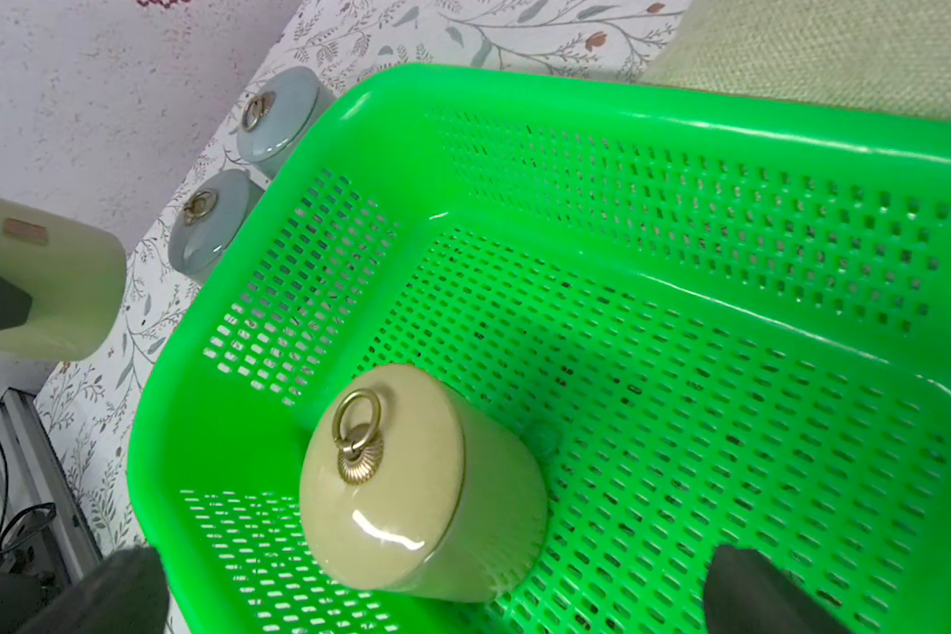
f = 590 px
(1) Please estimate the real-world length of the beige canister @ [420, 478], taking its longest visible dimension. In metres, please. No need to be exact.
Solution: 0.11
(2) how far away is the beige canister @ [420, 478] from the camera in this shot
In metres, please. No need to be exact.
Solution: 0.22
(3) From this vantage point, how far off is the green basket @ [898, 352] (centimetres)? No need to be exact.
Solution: 23
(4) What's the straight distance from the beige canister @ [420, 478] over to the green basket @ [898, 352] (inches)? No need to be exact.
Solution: 8
